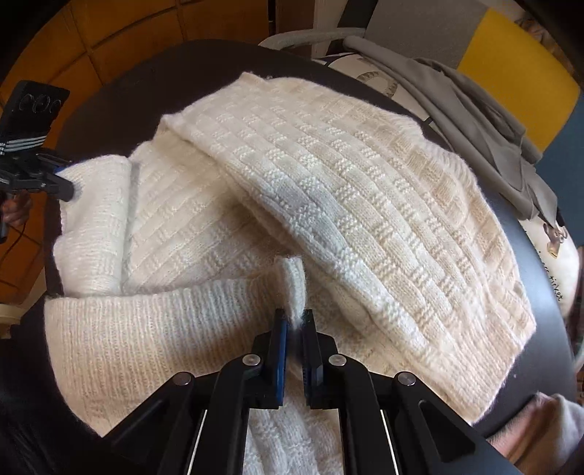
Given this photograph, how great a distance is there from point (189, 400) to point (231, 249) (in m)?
0.111

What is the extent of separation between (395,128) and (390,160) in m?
0.059

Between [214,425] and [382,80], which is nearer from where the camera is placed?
[214,425]

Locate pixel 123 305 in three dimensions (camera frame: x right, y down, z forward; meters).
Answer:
(-0.114, 0.034, 0.120)

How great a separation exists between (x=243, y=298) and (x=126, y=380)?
0.098m

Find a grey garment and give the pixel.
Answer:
[467,110]

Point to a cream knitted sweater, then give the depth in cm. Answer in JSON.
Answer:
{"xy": [328, 175], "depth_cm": 14.9}

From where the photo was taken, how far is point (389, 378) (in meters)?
0.067

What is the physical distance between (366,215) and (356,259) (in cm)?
3.3

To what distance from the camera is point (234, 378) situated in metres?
0.065

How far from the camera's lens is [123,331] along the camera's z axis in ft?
0.362

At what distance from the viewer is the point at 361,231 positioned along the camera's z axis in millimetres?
130

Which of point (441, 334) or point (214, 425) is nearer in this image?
point (214, 425)

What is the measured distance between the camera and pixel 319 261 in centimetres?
12.6

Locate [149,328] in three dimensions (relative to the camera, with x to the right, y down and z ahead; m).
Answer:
(-0.090, 0.046, 0.117)

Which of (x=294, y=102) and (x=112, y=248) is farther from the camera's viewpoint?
(x=294, y=102)

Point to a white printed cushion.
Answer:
[555, 263]

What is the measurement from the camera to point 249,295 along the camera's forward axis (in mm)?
131

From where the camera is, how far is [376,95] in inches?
10.33

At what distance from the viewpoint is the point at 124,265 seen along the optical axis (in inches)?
5.81

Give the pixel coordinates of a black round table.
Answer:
[175, 69]
